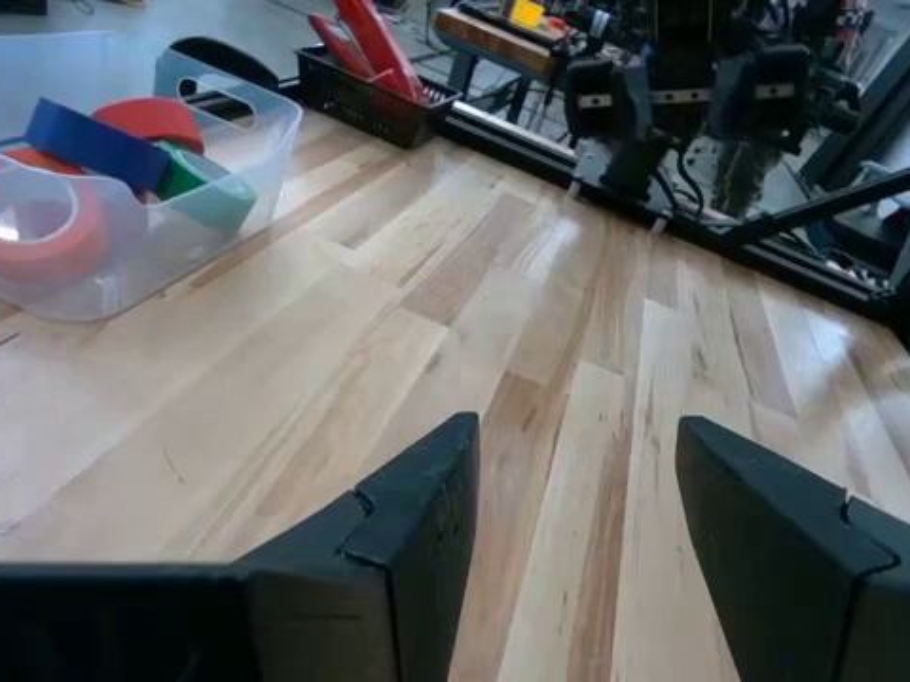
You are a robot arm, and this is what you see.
relative position of the green tape roll at pixel (220,201) wrt fingertips in gripper coords
Measure in mm.
Answer:
The arm brings its fingertips to the green tape roll at pixel (220,201) by translating the gripper 188 mm to the left, 13 mm up and 264 mm forward.
Along the approach direction, how far is the orange tape roll at pixel (55,256) past the fingertips (mm)?
Answer:
The along-axis distance from the fingertips to the orange tape roll at pixel (55,256) works out to 177 mm.
Where does the orange tape roll at pixel (55,256) sit laterally compared with the fingertips (mm)?
Answer:
The left/right displacement of the orange tape roll at pixel (55,256) relative to the tool tip is 225 mm to the left.
